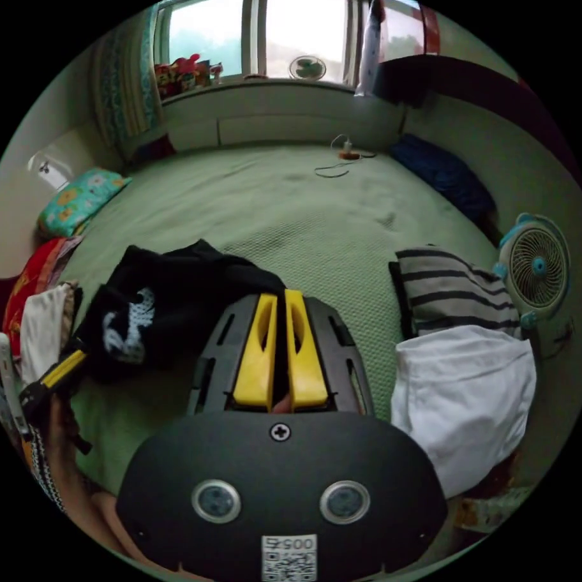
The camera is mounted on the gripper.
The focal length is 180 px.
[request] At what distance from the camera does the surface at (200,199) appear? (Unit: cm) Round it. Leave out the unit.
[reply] 50
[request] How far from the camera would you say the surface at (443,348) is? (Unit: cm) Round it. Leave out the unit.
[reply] 15
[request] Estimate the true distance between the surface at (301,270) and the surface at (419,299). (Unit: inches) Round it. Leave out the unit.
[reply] 8
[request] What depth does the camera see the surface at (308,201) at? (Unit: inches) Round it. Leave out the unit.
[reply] 19
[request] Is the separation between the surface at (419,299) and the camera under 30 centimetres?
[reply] Yep.
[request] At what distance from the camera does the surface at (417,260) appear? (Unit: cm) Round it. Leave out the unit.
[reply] 23
